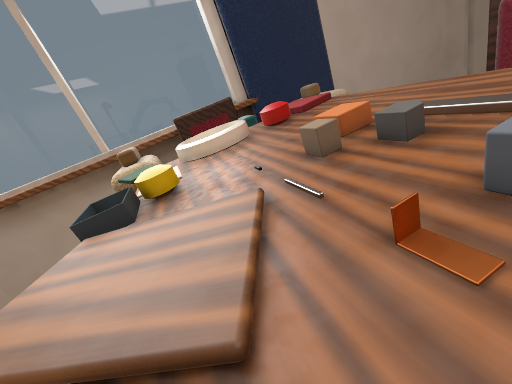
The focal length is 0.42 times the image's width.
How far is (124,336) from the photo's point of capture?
0.194 meters

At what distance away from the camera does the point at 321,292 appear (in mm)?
186

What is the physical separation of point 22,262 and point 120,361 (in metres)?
2.085

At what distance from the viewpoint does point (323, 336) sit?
0.512 feet

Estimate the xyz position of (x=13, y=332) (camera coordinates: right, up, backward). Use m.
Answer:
(-0.271, -0.157, -0.257)

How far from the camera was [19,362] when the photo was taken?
8.31 inches

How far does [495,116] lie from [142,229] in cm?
58.6

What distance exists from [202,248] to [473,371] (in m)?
0.236

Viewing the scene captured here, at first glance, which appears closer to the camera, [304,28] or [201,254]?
[201,254]

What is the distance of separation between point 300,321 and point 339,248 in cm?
8.1

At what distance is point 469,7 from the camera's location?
2.462 m

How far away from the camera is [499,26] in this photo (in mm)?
1010

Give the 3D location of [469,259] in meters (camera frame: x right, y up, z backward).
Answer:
(0.153, -0.048, -0.165)

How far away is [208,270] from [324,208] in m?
0.158

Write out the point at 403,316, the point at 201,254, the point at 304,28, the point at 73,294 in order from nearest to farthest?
1. the point at 403,316
2. the point at 201,254
3. the point at 73,294
4. the point at 304,28

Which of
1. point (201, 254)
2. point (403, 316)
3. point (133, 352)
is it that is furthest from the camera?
point (201, 254)

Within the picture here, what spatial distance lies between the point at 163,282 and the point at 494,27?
5.392ft

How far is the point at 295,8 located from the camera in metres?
1.653

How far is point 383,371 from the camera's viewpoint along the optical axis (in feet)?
0.422

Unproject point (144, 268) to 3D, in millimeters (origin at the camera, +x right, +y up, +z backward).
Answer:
(-136, -93, -279)

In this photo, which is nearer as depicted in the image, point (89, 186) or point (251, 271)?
point (251, 271)

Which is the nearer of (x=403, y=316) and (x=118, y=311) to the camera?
(x=403, y=316)

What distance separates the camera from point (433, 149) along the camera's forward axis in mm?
325
